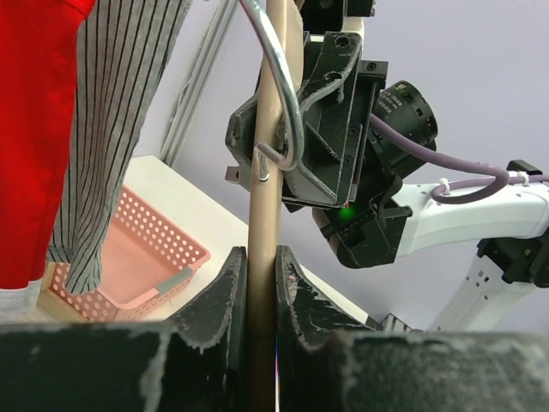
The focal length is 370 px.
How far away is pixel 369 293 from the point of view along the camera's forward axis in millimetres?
920

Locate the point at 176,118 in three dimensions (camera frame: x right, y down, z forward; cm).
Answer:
(-26.9, -23.8, 100.7)

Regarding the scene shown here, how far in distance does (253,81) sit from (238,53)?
0.078 meters

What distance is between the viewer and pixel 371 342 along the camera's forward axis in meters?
0.034

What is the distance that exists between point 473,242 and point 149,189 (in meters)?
0.735

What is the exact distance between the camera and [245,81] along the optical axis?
0.932 m

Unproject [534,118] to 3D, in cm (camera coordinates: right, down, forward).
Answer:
(49.2, -16.6, 70.4)

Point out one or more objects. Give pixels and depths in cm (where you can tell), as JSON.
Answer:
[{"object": "hanger", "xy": [268, 172]}, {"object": "pink basket", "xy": [171, 249], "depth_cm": 65.9}, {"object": "grey shorts", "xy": [117, 112]}]

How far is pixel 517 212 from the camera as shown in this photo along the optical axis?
0.380m

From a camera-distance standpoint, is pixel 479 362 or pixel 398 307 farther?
pixel 398 307

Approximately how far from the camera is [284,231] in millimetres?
973

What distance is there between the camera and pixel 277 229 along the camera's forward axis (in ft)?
0.443

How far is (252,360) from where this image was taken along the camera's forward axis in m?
0.112

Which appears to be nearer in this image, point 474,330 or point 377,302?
point 474,330

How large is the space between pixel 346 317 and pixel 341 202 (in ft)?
0.409

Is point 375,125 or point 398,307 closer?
point 375,125

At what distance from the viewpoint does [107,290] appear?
565mm

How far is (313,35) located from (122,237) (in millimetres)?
559
